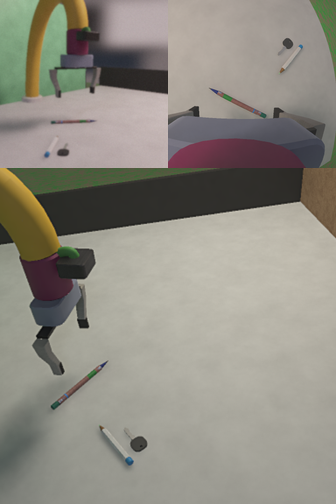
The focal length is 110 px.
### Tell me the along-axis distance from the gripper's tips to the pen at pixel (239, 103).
around 0.077 m

